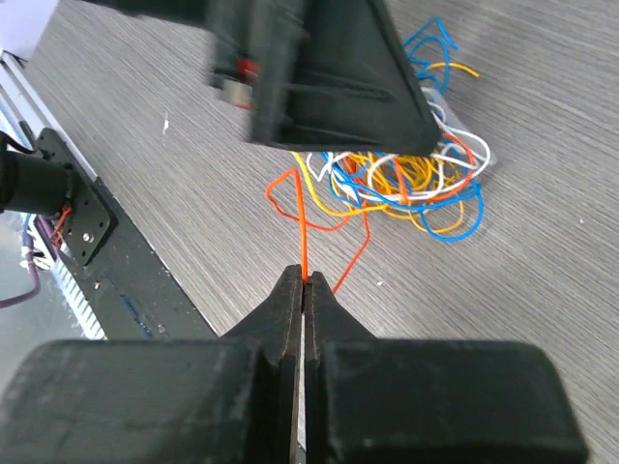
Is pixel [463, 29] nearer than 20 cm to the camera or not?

No.

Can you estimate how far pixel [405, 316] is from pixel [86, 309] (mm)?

341 mm.

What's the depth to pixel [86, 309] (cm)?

40.3 cm.

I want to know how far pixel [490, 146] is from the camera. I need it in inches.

9.3 in.

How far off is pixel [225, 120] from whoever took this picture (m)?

0.344 m.

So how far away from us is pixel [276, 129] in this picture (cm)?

13.9 cm.

